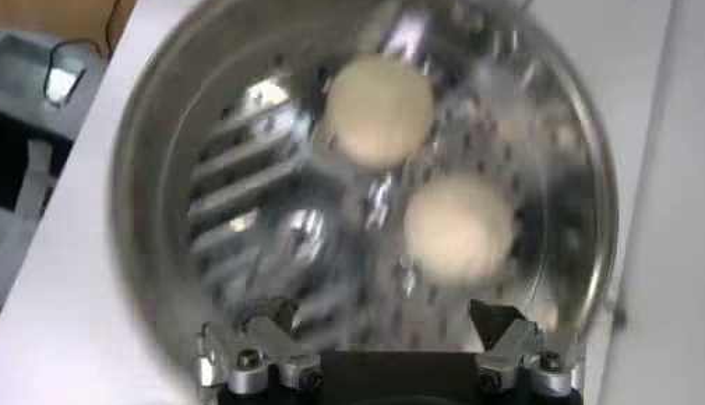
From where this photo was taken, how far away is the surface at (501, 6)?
Roughly 29.4 centimetres from the viewpoint.
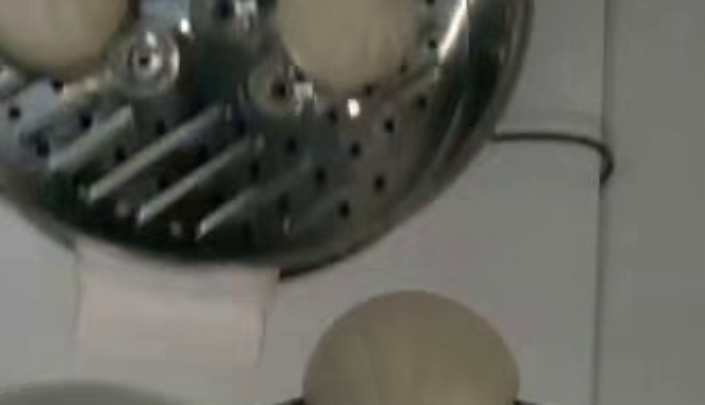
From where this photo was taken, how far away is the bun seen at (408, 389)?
Roughly 22.3 centimetres from the viewpoint.
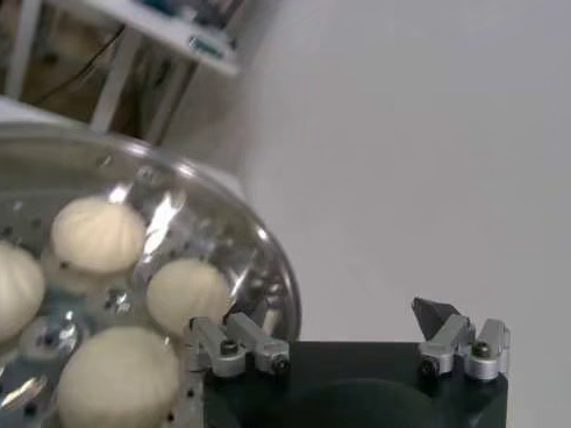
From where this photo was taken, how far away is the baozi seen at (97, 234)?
Roughly 34.9 centimetres from the viewpoint.
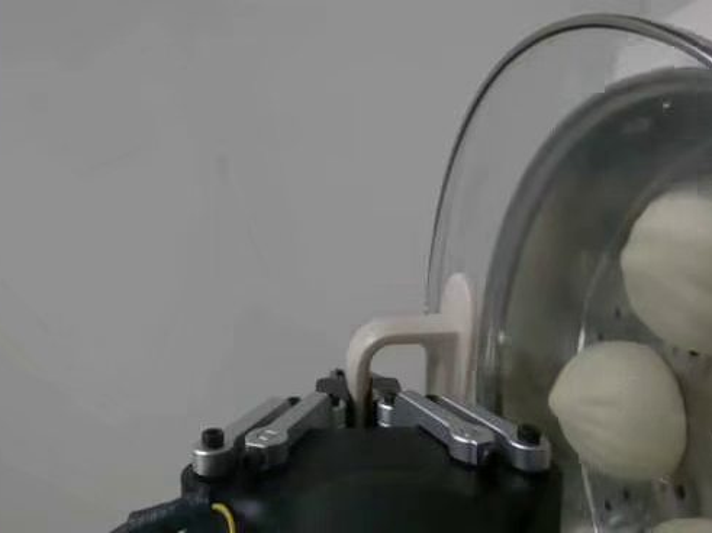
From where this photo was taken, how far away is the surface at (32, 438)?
Roughly 51.3 centimetres from the viewpoint.
